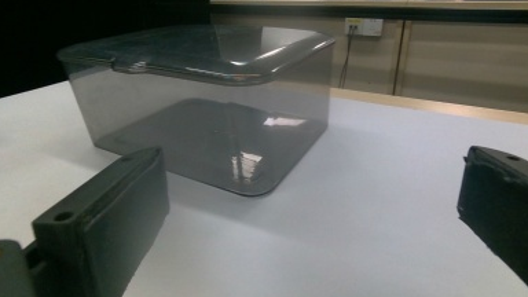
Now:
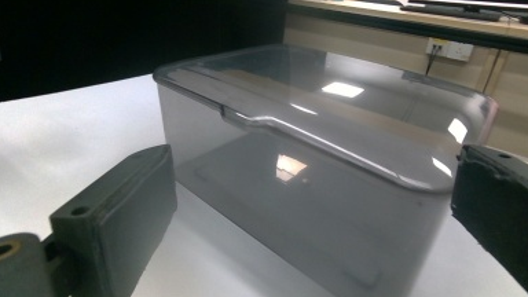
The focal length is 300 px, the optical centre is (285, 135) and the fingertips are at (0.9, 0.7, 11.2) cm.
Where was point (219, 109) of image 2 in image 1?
[110, 66]
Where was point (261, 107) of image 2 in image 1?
[142, 56]
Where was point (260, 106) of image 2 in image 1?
[141, 56]
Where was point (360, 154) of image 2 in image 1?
[202, 68]
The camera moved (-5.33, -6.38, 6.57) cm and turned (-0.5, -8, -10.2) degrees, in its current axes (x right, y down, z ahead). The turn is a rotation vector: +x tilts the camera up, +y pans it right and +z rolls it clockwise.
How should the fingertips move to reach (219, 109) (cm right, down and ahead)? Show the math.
Match in image 1: (110, 66)
Lens distortion: small
Without the rotation = (110, 66) rotated by (0.5, 8, 10.2) degrees = (176, 43)
Parallax in y = 43 − 109 = -66 px
Pixels from centre = 43 − 135 = -92 px
Depth = (focal length × move down − pixels from centre × move ahead) / parallax = (300 × (-6.38) − (-92) × 6.57) / (-66) = (-1914 − (-604.44)) / (-66) = -1309.56 / (-66) = 19.8 cm
Right of the camera = (x − centre x) × depth / focal length = (219 − 285) × 19.8 / 300 = -4.4 cm
Down from the camera = (y − centre y) × depth / focal length = (109 − 135) × 19.8 / 300 = -1.7 cm
Offset = (right, down, depth) − fingertips = (-4.4, -1.7, 19.8) − (0.9, 0.7, 11.2) = (-5.3, -2.4, 8.6) cm
Would the fingertips close on that exact spot? no
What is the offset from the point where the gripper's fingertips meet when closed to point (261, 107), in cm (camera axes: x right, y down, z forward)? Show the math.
Match in image 1: (142, 56)
Lens distortion: small
Without the rotation = (142, 56) rotated by (0.5, 8, 10.2) degrees = (205, 38)
Parallax in y = 38 − 107 = -69 px
Pixels from centre = 38 − 135 = -97 px
Depth = (focal length × move down − pixels from centre × move ahead) / parallax = (300 × (-6.38) − (-97) × 6.57) / (-69) = (-1914 − (-637.29)) / (-69) = -1276.71 / (-69) = 18.5 cm
Right of the camera = (x − centre x) × depth / focal length = (261 − 285) × 18.5 / 300 = -1.5 cm
Down from the camera = (y − centre y) × depth / focal length = (107 − 135) × 18.5 / 300 = -1.7 cm
Offset = (right, down, depth) − fingertips = (-1.5, -1.7, 18.5) − (0.9, 0.7, 11.2) = (-2.4, -2.4, 7.3) cm
Would the fingertips close on that exact spot? no
